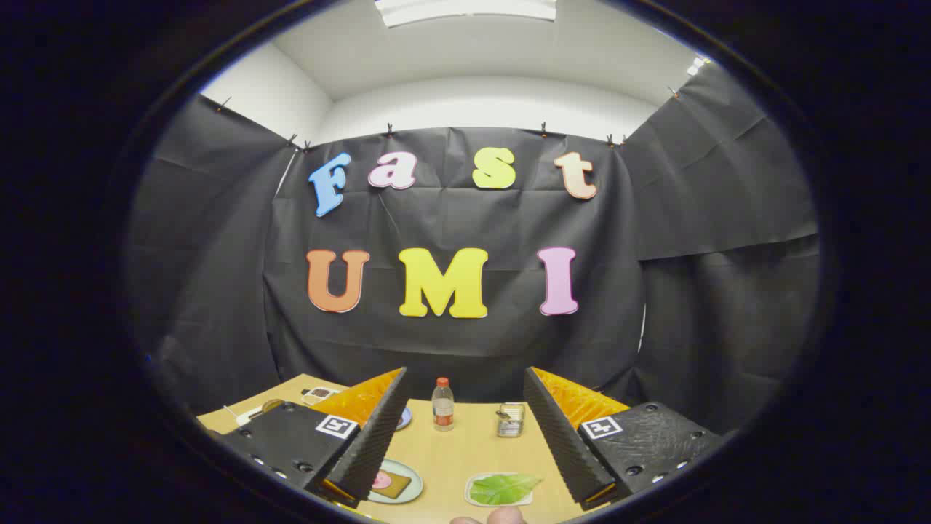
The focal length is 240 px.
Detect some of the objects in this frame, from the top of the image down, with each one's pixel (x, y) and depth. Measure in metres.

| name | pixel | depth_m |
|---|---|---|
| orange letter | [572, 167] | 0.916 |
| yellow letter | [494, 169] | 0.947 |
| blue letter | [332, 175] | 0.966 |
| pink letter | [399, 175] | 0.959 |
| black curtain | [510, 194] | 0.933 |
| pink letter | [556, 260] | 0.893 |
| orange letter | [319, 260] | 0.915 |
| yellow letter | [462, 277] | 0.922 |
| clear plastic bottle | [442, 396] | 0.545 |
| small metal tray | [513, 428] | 0.518 |

